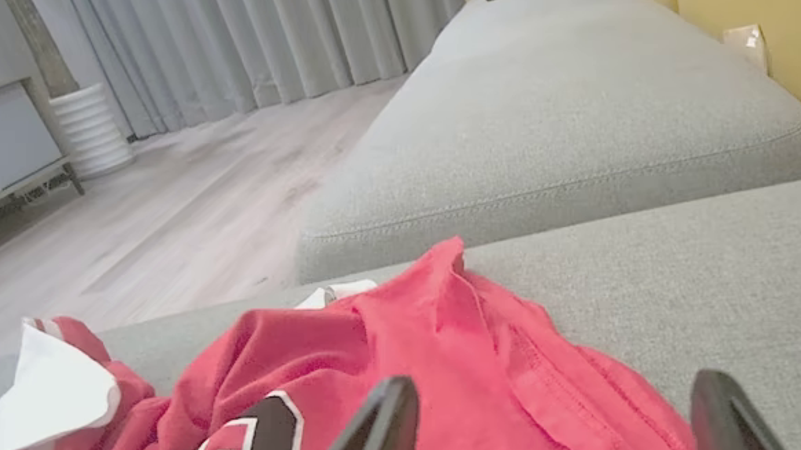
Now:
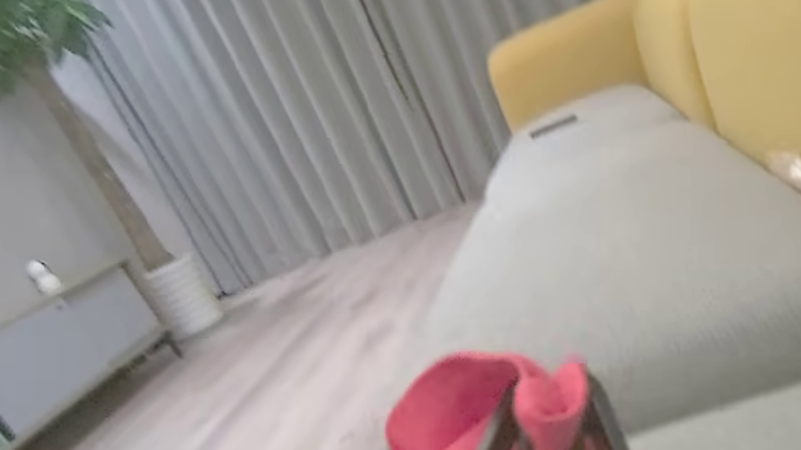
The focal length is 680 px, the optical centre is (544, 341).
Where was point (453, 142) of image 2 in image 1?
[403, 12]
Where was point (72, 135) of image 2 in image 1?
out of view
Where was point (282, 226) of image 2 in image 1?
[207, 73]
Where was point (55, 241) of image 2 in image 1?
out of view
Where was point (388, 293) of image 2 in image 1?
[316, 153]
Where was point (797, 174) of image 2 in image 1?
[751, 44]
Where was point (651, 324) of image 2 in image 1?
[589, 149]
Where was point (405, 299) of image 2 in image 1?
[334, 160]
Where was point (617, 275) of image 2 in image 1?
[561, 107]
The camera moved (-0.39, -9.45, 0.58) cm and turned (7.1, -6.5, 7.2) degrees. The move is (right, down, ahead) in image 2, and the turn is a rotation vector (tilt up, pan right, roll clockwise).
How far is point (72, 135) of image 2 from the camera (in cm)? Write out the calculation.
Same point in image 1: out of view, so can't triangulate
Depth by eye ~ 302.5 cm
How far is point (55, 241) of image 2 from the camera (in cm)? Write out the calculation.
Same point in image 1: out of view, so can't triangulate
Depth by eye ~ 300.2 cm
